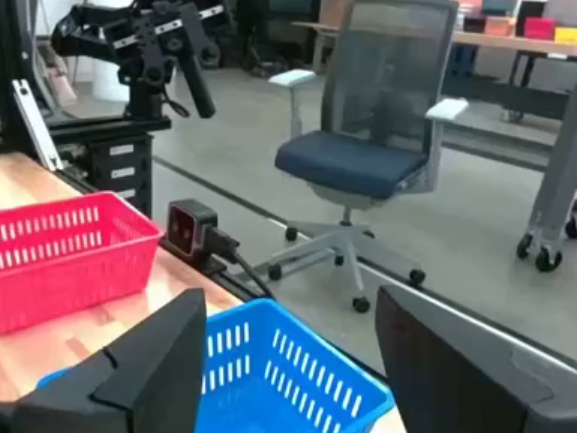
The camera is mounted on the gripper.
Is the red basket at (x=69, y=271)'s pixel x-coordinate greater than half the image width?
No.
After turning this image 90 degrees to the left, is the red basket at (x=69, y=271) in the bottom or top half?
Bottom.
